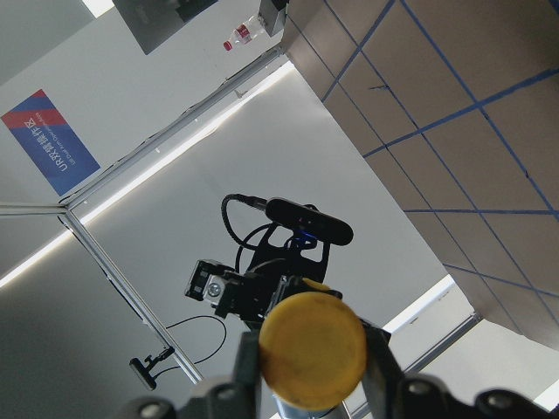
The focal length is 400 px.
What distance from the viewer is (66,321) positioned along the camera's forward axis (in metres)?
2.381

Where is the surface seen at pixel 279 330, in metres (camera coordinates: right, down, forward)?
(-0.002, 0.044, 0.142)

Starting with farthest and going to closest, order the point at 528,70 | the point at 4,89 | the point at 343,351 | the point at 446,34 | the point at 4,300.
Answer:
1. the point at 4,89
2. the point at 4,300
3. the point at 446,34
4. the point at 528,70
5. the point at 343,351

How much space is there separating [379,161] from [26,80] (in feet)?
7.721

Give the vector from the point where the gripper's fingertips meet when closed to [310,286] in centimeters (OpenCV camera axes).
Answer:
(1.0, 0.3, 16.0)

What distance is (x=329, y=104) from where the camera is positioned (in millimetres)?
1362

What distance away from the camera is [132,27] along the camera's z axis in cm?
110.6

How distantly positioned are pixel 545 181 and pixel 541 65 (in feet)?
0.756

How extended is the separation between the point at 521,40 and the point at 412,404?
0.594m

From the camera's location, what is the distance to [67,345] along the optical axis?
7.829 ft

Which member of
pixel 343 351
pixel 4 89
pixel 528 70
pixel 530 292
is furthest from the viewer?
pixel 4 89

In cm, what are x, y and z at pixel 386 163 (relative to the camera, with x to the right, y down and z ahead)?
(32.2, -13.7, 127.9)

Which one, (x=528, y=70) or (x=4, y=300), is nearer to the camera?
(x=528, y=70)

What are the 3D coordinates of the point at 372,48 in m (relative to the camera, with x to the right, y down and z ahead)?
(0.193, -0.349, 0.888)

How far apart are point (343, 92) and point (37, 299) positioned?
7.194 ft

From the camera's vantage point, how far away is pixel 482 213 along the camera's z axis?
0.961 meters

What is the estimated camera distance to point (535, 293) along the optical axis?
3.272 ft

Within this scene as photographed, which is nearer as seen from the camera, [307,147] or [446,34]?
[446,34]

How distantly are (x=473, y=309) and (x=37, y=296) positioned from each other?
91.65 inches

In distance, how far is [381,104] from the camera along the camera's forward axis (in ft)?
3.389

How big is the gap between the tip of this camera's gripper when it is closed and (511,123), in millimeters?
658

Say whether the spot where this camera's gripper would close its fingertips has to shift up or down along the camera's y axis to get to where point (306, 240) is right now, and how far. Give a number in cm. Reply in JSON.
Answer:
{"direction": "up", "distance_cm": 3.0}

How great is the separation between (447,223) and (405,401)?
116.1 centimetres

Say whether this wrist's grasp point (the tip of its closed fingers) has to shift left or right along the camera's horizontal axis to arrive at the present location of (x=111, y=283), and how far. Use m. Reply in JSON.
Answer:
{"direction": "left", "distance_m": 0.555}

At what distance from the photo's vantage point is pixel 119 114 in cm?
254.4

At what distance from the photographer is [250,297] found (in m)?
0.298

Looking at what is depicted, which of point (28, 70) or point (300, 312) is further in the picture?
point (28, 70)
